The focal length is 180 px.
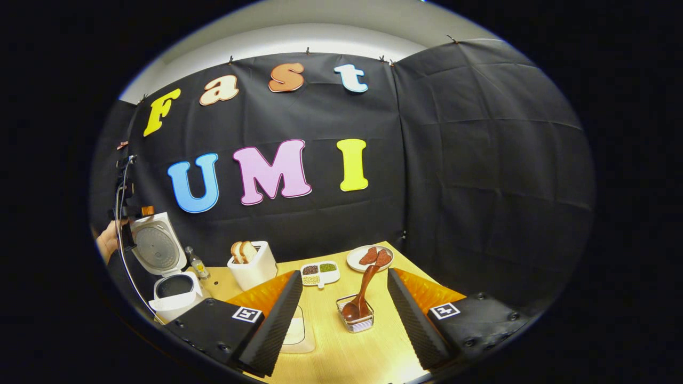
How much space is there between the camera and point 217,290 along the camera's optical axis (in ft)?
1.502

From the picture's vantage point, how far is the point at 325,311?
1.320 ft

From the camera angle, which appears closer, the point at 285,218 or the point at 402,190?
the point at 285,218

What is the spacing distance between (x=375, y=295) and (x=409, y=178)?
2.464 feet

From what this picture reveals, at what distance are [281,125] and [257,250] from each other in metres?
0.670

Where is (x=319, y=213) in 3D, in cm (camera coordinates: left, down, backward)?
(11.2, 10.0, -85.7)

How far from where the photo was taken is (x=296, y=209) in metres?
0.822

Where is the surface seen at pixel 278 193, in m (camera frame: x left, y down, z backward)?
(0.305, -0.010, -0.785)

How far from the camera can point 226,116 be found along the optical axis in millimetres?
644

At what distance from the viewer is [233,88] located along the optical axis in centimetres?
62.0

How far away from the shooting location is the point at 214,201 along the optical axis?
0.687 m

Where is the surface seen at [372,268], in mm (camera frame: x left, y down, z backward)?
(-75, 203, -380)

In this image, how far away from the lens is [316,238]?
86.6 cm

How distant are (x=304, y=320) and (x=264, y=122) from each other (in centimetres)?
94.4

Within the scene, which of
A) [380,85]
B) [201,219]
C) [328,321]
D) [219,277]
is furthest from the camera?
[380,85]

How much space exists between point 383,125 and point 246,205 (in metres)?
0.899

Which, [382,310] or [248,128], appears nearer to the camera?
[382,310]

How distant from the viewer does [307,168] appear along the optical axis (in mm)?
813

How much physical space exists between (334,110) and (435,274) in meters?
1.244

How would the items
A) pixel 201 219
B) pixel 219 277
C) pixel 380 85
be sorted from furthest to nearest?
pixel 380 85 > pixel 201 219 > pixel 219 277

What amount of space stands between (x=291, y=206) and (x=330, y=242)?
0.306 m

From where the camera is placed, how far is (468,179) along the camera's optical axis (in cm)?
65.3

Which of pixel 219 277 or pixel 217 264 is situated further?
pixel 217 264
